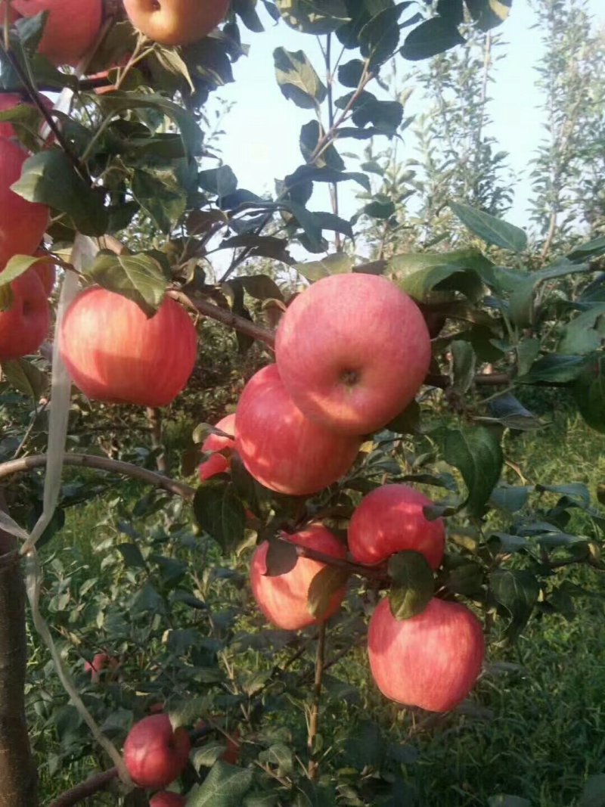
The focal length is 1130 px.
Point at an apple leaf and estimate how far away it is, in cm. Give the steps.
Position in the image: (63, 190)
Opposite edges: (25, 161), (107, 225)
Size in the image = sqrt((107 - 25)^2 + (225 - 161)^2) = 104 px
Actual size ≈ 6.0 cm
Depth = focal length * actual size / size in the image = 1130 * 6.0 / 104 = 65.2 cm
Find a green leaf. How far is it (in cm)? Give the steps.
Position in the image: (164, 109)
Opposite edges: (103, 96), (203, 135)
Size in the image = sqrt((203 - 103)^2 + (135 - 96)^2) = 107 px
Actual size ≈ 6.4 cm
Depth = focal length * actual size / size in the image = 1130 * 6.4 / 107 = 67.6 cm
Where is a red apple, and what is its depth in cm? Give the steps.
Position in the image: (352, 351)
Opposite edges: (349, 433), (355, 275)
Size in the image = sqrt((355 - 349)^2 + (433 - 275)^2) = 158 px
Actual size ≈ 8.9 cm
Depth = focal length * actual size / size in the image = 1130 * 8.9 / 158 = 63.7 cm
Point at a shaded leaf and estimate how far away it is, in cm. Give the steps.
Position in the image: (475, 462)
Opposite edges: (470, 429), (482, 514)
Size in the image = sqrt((482 - 470)^2 + (514 - 429)^2) = 86 px
Actual size ≈ 4.8 cm
Depth = focal length * actual size / size in the image = 1130 * 4.8 / 86 = 63.1 cm
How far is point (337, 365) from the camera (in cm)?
64.1
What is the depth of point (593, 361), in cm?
60.6
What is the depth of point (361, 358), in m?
0.635
